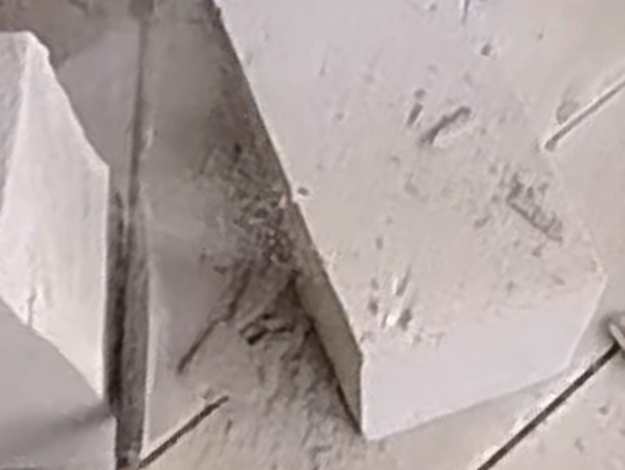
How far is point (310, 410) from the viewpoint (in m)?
0.58

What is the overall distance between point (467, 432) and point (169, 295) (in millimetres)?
151

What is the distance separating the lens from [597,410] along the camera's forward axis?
58.6 centimetres

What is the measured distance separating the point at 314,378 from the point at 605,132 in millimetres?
200

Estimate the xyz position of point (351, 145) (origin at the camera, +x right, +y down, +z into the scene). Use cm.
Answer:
(1.6, -3.7, 53.3)

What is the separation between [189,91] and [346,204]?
155 mm

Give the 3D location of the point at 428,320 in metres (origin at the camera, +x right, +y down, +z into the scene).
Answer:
(0.045, 0.033, 0.499)

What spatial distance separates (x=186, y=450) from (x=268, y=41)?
0.18 m

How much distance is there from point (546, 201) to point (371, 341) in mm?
94

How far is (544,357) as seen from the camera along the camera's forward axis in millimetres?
569

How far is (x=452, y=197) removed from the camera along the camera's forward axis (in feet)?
1.71

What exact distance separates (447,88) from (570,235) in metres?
0.09

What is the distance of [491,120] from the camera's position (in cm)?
54.0

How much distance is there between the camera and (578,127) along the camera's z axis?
0.65 meters

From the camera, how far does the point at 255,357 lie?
23.41 inches

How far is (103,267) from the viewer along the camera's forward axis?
1.695 feet

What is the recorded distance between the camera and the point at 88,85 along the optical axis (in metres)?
0.67

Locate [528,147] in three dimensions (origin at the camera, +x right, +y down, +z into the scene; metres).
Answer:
(0.091, -0.037, 0.533)
